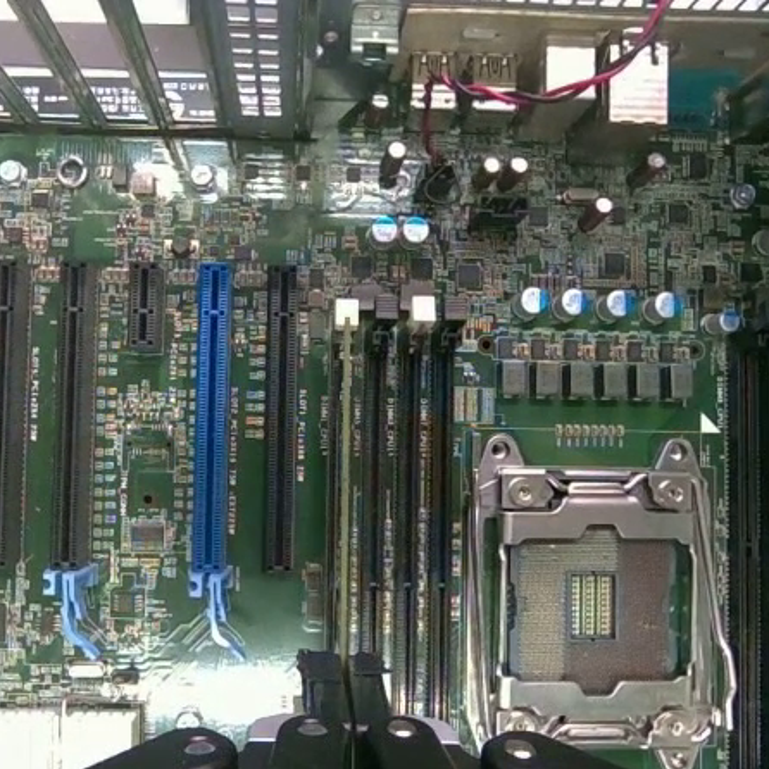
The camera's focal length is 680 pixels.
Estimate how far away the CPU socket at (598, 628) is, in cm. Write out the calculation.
Real size ≈ 8.3 cm
Endpoints: (595, 745), (603, 469)
Apparent size = √((603 - 595)² + (745 - 469)²) = 276 px
Depth = focal length · real size / apparent size = 680 · 8.3 / 276 = 20.4 cm
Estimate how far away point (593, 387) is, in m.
0.208
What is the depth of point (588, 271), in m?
0.213
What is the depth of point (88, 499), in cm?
20.5
